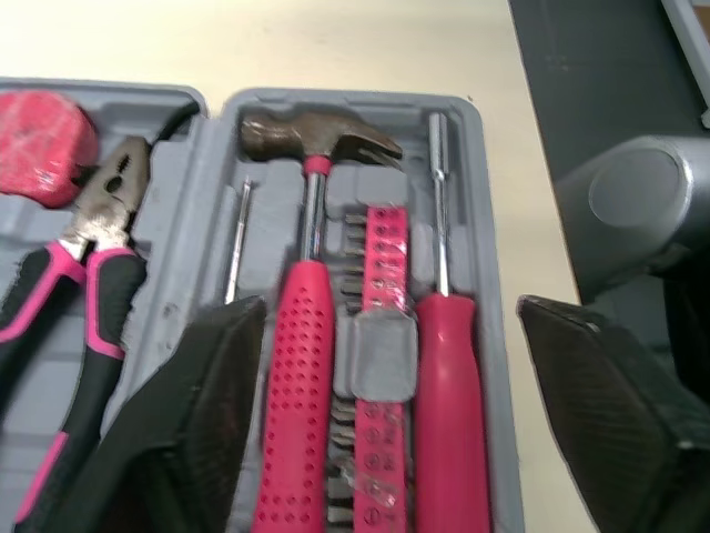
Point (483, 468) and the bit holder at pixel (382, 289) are 2.7 in apart.
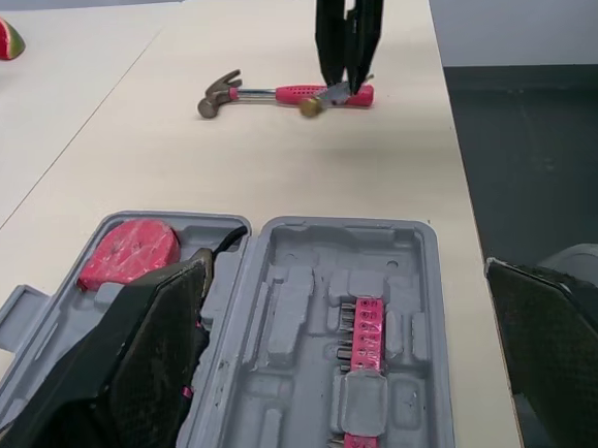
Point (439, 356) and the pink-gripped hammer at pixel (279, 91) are 12.1 in apart.
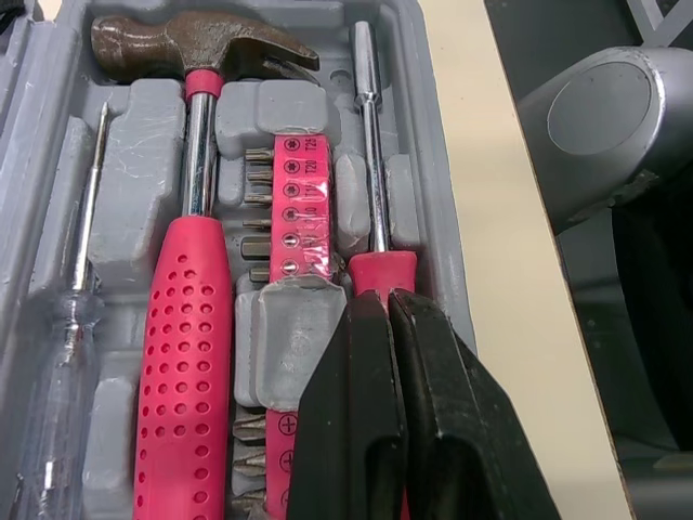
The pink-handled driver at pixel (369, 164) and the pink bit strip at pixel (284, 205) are 1.2 in apart.
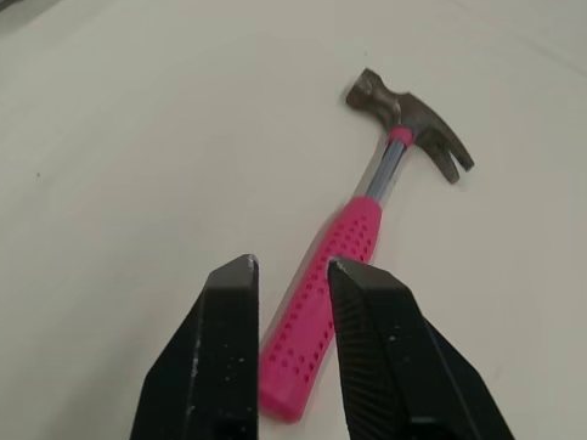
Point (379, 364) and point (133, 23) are 8.7 in apart.
